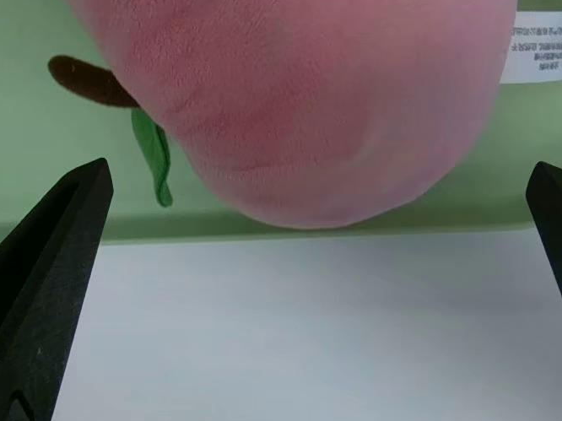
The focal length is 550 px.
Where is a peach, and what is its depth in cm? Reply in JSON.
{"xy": [283, 49], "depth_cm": 11.4}
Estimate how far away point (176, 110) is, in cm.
12.8
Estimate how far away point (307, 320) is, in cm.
25.0
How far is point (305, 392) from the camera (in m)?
0.273
